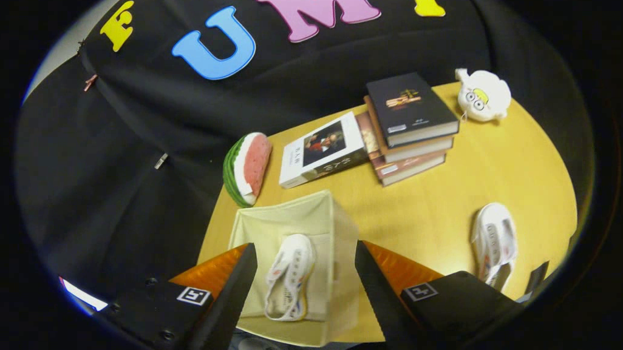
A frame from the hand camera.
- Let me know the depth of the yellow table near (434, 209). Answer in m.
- 0.345 m.
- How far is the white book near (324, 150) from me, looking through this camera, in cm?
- About 52.2 cm.
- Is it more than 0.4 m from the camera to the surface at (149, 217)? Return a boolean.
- true
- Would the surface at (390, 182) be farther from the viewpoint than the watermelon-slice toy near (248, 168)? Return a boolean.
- false
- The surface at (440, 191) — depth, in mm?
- It's roughly 358 mm from the lens.
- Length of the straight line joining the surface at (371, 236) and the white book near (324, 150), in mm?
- The distance is about 276 mm.
